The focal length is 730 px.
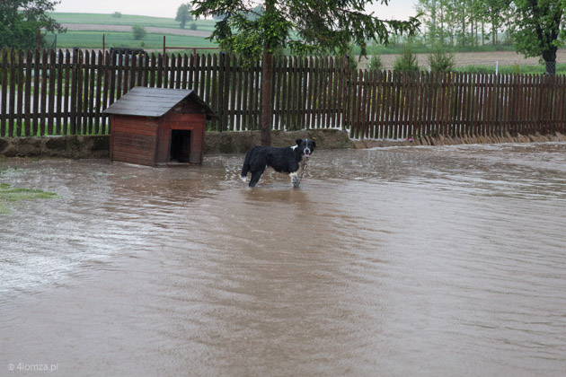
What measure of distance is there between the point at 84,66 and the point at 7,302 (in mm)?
10115

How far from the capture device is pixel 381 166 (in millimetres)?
14352

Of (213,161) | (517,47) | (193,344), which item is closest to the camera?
(193,344)

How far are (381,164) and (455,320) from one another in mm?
9844

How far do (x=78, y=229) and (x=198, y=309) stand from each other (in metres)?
2.91

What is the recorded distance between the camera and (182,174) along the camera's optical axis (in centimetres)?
1222

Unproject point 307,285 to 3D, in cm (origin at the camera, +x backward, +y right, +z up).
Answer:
(-568, 19, -76)

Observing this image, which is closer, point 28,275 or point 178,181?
point 28,275

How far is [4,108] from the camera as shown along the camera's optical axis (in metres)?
13.5

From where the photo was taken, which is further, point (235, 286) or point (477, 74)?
point (477, 74)

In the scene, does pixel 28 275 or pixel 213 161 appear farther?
pixel 213 161

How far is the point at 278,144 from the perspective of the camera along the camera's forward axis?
16562 mm

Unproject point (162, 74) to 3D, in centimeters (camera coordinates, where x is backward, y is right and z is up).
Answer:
(-1536, -254, 239)

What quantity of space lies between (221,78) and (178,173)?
435 cm

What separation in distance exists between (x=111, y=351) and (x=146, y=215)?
4.19 meters

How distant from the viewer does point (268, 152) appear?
11.2m

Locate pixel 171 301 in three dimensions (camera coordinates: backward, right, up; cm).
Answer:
(-521, -80, -80)

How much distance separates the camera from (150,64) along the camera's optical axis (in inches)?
621

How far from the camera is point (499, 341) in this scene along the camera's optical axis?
4.59 meters

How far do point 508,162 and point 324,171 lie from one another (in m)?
4.73

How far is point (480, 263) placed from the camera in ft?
21.4

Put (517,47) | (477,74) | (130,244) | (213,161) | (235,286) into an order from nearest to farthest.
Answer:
(235,286) < (130,244) < (213,161) < (477,74) < (517,47)

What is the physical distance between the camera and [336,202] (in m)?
9.75
